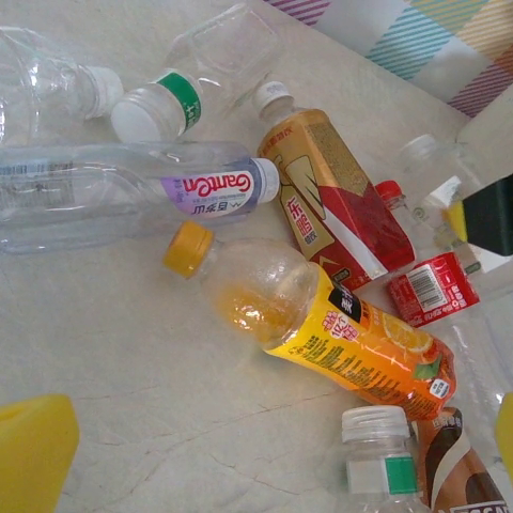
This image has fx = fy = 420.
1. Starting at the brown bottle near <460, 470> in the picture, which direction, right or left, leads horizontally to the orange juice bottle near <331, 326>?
left
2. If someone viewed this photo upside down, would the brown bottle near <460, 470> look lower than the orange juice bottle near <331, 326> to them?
no
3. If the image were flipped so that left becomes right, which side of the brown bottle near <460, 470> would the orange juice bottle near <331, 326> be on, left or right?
right
